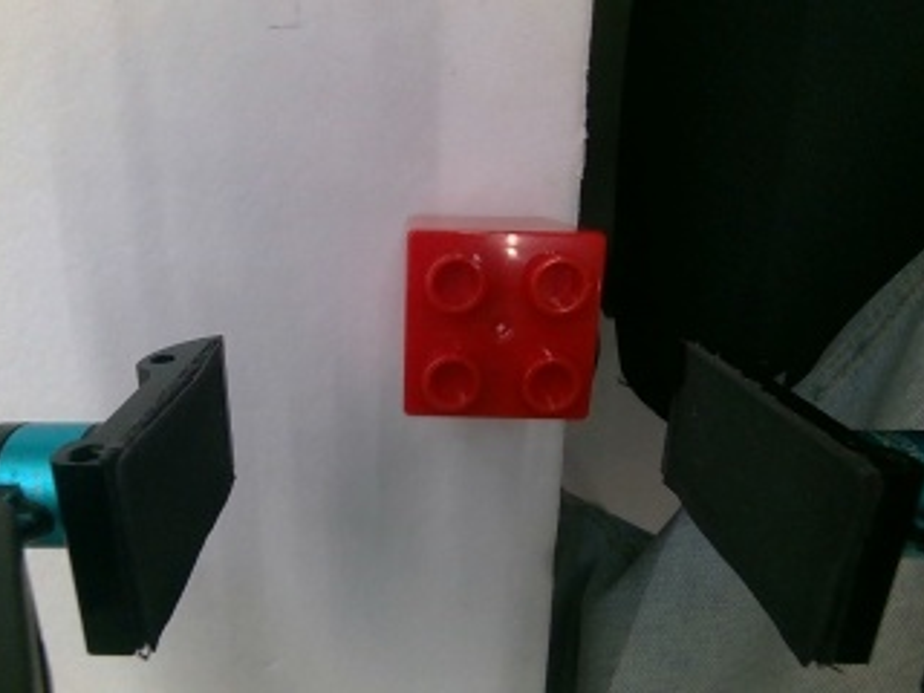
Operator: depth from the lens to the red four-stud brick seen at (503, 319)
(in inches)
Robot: 4.0 in or so.
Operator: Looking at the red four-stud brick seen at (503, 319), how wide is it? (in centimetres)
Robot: Maybe 3.1 cm.
